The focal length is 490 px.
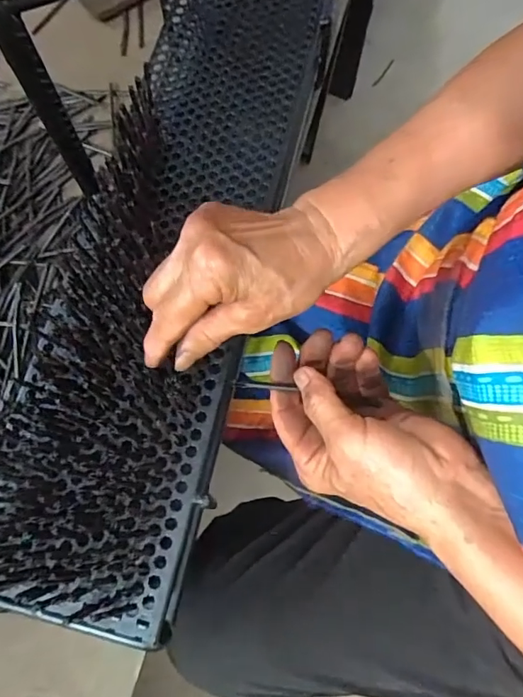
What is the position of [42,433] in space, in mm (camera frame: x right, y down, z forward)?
(-152, 59, 336)

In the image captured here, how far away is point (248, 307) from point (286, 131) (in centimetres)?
21.9

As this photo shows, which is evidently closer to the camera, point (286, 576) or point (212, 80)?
point (286, 576)

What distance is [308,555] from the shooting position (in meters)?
0.386

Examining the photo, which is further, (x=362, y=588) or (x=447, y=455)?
(x=362, y=588)

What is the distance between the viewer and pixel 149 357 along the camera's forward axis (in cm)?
29.5

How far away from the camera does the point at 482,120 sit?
0.287 metres

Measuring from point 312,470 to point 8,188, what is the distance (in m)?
0.402

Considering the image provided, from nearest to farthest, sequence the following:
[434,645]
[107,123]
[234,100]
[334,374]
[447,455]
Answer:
[447,455] → [334,374] → [434,645] → [234,100] → [107,123]

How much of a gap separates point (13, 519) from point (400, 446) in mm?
244

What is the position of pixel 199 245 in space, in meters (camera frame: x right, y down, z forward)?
(-0.032, -0.053, 0.252)

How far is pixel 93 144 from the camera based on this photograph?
504mm

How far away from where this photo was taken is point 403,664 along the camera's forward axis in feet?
1.152

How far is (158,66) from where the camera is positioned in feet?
1.444

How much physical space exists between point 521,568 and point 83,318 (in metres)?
0.299

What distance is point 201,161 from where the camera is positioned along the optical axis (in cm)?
40.9

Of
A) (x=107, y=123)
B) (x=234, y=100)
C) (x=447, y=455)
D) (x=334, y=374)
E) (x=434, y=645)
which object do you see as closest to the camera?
(x=447, y=455)

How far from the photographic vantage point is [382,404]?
0.322m

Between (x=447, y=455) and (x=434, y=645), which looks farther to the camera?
(x=434, y=645)

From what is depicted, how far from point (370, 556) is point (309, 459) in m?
0.134

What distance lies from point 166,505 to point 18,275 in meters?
0.261

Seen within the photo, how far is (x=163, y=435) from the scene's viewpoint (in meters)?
0.334

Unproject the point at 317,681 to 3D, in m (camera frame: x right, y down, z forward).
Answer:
(0.039, 0.240, 0.360)
